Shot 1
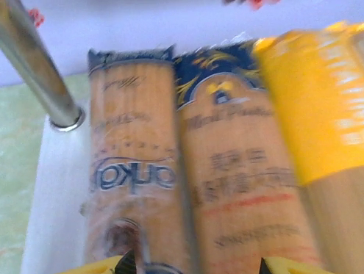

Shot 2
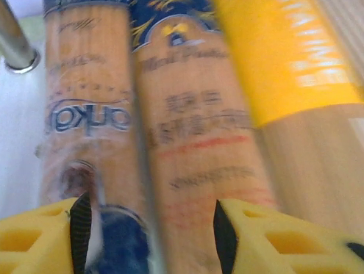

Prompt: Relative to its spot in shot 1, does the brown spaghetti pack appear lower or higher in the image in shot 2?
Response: Higher

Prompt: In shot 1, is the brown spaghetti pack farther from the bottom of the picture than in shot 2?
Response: No

